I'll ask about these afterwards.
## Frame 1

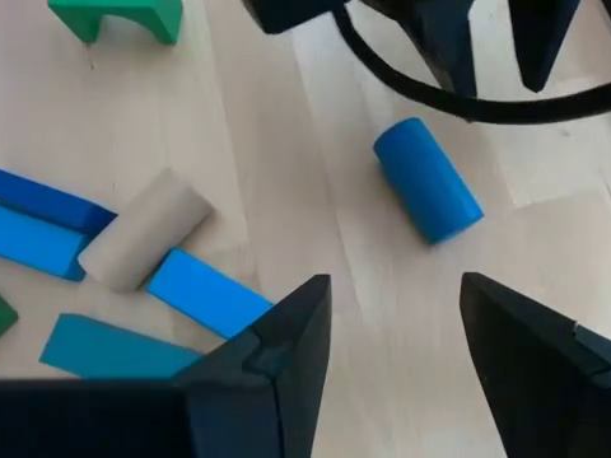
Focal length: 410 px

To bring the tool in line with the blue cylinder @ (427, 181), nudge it right.
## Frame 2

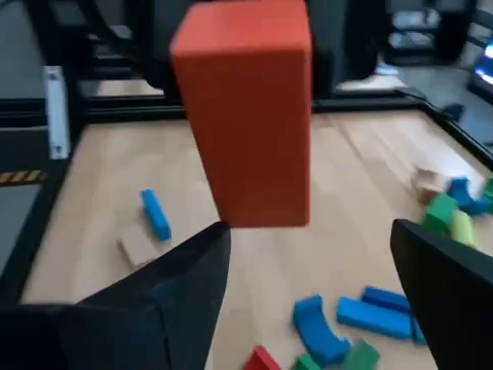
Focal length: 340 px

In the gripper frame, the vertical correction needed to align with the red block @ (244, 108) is 44 mm up.
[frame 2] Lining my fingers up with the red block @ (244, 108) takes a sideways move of 18 mm left.
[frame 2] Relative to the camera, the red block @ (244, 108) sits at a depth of 78 mm.
